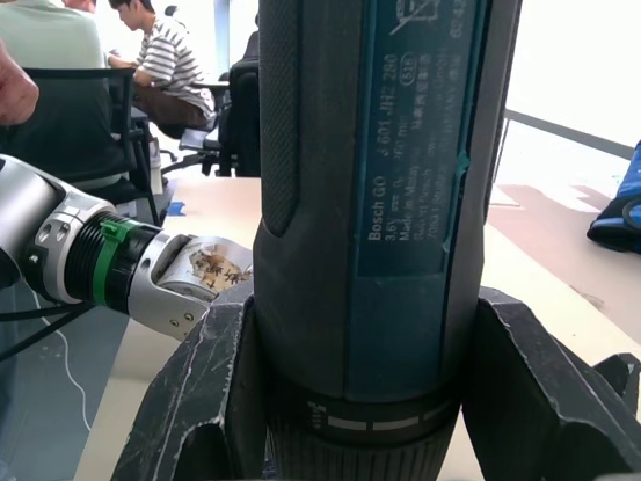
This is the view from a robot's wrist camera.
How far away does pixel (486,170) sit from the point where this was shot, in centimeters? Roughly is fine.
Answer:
approximately 6 cm
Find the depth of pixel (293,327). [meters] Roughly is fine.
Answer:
approximately 0.07 m
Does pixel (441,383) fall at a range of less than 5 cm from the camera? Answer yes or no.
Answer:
no
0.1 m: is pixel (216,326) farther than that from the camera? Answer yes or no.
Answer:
no
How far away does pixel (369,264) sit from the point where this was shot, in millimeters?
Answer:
approximately 62 mm
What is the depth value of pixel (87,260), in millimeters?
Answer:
approximately 258 mm
